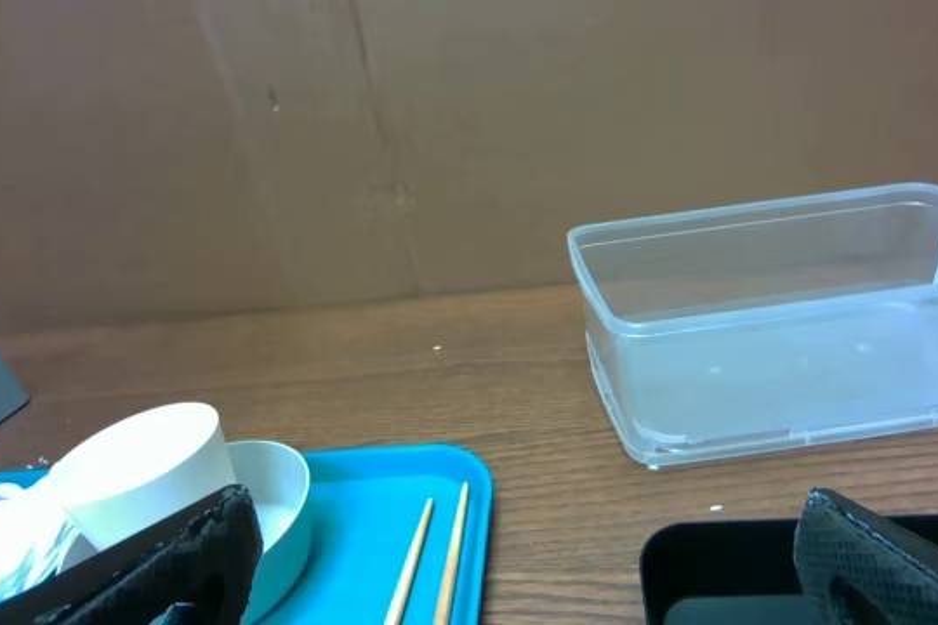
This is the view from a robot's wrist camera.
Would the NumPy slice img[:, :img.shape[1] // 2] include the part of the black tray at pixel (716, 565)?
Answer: No.
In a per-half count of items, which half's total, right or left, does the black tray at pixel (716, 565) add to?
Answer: Right.
